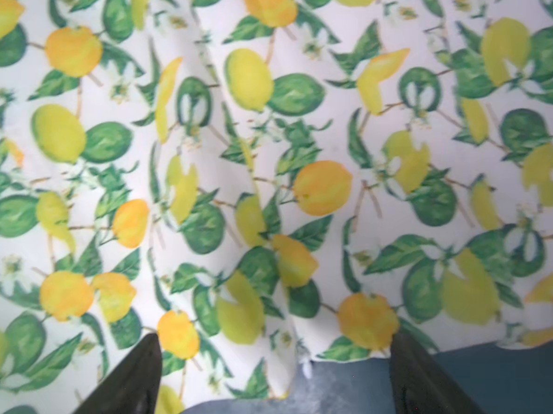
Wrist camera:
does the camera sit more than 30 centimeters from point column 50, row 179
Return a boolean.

false

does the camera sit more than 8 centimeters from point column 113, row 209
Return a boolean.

true

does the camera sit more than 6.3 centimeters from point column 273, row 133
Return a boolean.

true

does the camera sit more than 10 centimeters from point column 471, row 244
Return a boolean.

true

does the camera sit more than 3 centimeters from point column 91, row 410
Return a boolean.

true

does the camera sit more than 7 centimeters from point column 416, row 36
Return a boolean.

true

